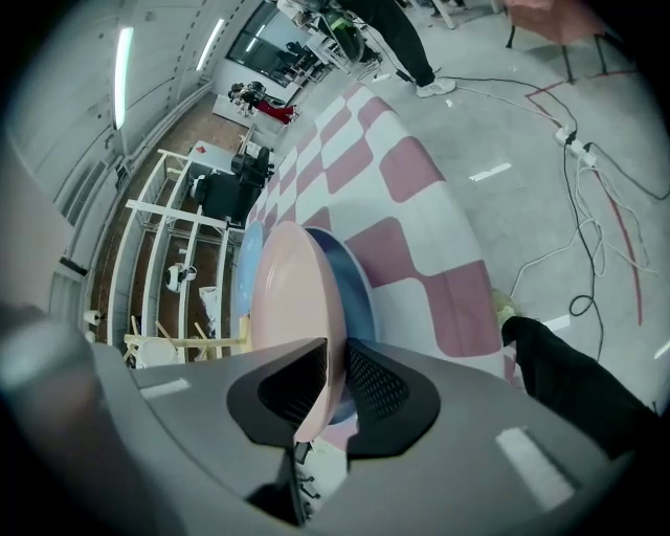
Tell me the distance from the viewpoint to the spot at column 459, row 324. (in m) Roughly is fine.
approximately 0.09m

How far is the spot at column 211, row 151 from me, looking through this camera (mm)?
approximately 1924mm

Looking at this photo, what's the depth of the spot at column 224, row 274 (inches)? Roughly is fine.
approximately 88in

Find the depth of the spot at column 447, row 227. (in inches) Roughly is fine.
approximately 4in

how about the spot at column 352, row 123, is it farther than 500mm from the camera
no

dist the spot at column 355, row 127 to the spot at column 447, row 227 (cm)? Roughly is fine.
approximately 22cm

